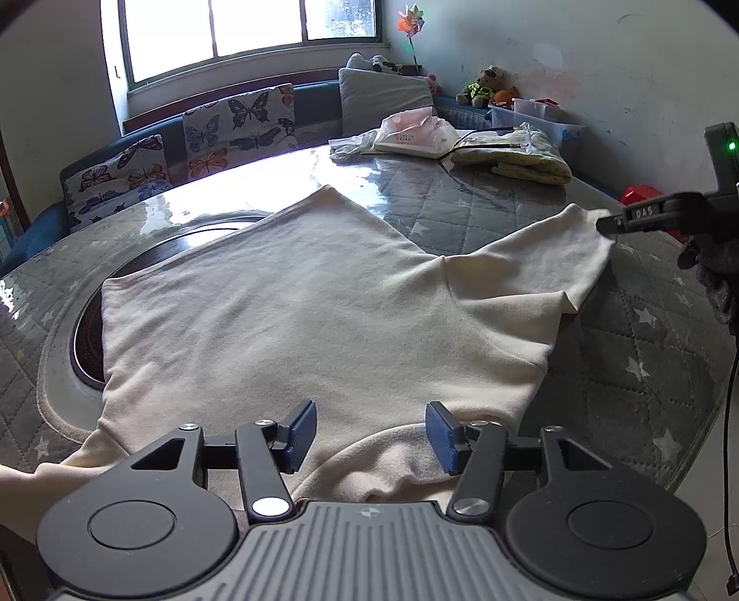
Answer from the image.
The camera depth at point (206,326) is 24.0 cm.
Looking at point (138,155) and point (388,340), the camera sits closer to point (388,340).
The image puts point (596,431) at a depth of 16.3 cm.
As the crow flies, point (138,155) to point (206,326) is 171.8 cm.
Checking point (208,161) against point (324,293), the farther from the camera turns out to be point (208,161).
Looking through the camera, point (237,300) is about 26.2 cm away.
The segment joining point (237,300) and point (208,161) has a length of 162.2 cm.
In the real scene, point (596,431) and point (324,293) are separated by 20.9 cm, point to point.
